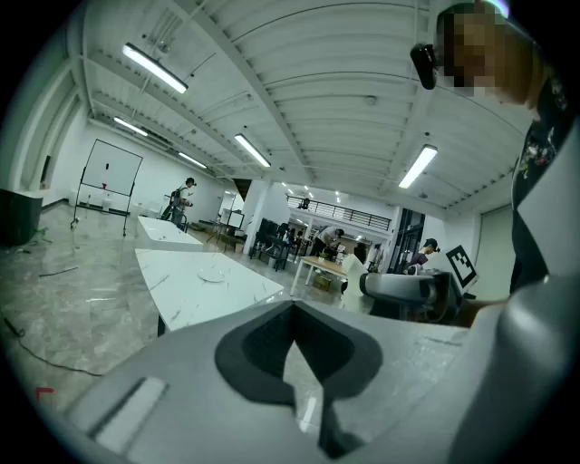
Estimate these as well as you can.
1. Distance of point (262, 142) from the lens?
Around 2.92 m
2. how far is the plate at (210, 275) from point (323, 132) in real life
Around 2.63 m
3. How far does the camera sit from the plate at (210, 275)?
Around 0.70 m
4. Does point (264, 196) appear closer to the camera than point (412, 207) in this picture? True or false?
False
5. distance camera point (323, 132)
Around 2.06 m
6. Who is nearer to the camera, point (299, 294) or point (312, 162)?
Point (299, 294)
